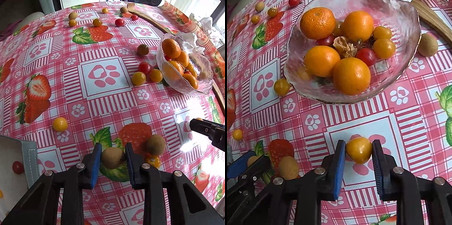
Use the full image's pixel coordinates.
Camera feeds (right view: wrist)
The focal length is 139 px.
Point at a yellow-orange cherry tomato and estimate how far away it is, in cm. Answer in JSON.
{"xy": [359, 150], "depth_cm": 11.4}
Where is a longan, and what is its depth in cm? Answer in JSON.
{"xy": [427, 44], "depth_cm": 11.7}
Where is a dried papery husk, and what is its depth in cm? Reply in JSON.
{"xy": [344, 47], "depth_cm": 12.6}
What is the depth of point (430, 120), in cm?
12.8
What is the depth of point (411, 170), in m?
0.125
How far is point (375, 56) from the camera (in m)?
0.131
